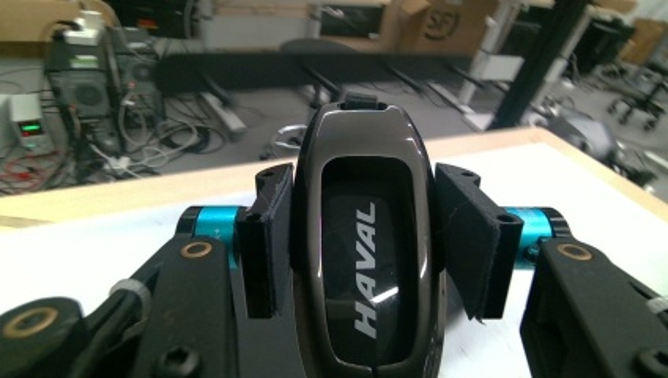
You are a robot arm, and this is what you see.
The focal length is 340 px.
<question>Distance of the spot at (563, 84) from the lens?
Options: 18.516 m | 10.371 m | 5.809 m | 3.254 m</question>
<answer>3.254 m</answer>
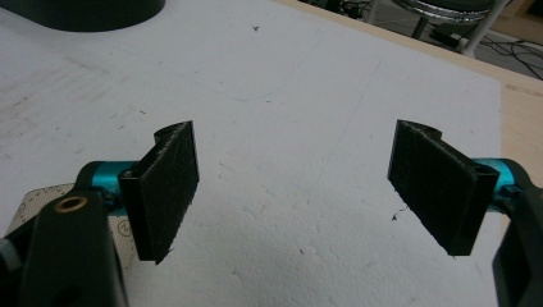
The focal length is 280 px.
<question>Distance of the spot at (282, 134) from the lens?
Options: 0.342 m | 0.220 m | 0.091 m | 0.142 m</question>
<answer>0.220 m</answer>
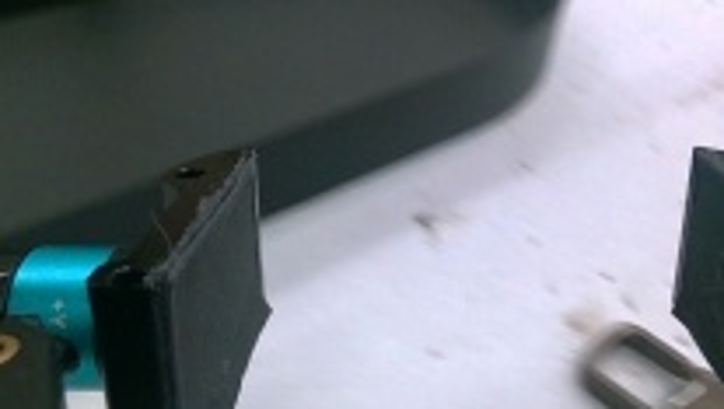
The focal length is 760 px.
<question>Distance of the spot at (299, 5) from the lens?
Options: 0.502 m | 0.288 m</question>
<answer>0.288 m</answer>
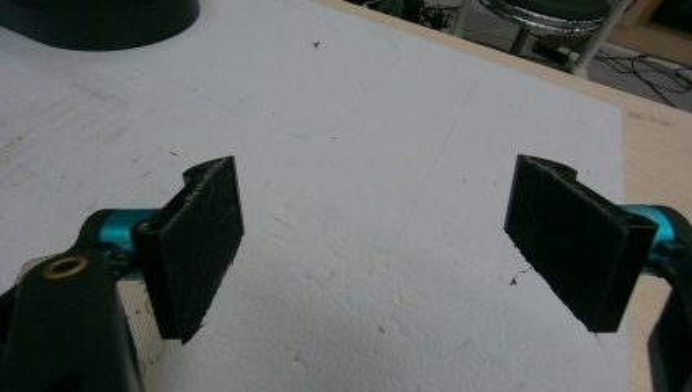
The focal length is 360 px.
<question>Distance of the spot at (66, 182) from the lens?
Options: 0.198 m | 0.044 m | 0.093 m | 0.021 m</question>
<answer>0.198 m</answer>
